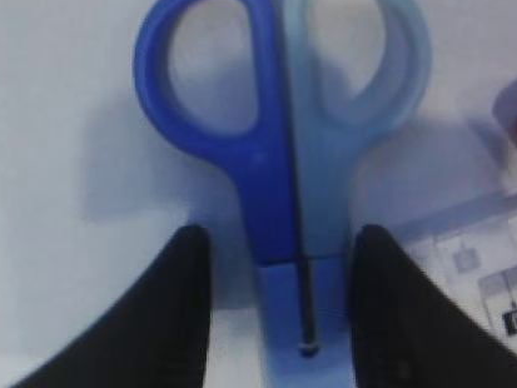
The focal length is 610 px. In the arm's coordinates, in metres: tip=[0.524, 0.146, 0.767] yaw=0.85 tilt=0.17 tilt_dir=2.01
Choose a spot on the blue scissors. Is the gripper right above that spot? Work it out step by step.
Blue scissors: pixel (288, 165)
Going straight down, the gripper lands at: (279, 269)
Gap right in the image ≈ 0.001 m
Gap up in the image ≈ 0.022 m
Image right, in the arm's axes = (cos(yaw), sin(yaw)) = (cos(0.85), sin(0.85)) = (0.660, 0.751)
Image up, in the arm's axes = (-sin(yaw), cos(yaw)) = (-0.751, 0.660)
Move = gap right × image right + gap up × image up = 0.001 × (0.660, 0.751) + 0.022 × (-0.751, 0.660) = (-0.016, 0.015) m
New position = tip + move = (0.524, 0.146) + (-0.016, 0.015) = (0.508, 0.161) m
Length of the move = √((-0.016)² + 0.015²) = 0.022 m
Lined up (within 0.02 m)? 0.022 ≥ 0.02, so no
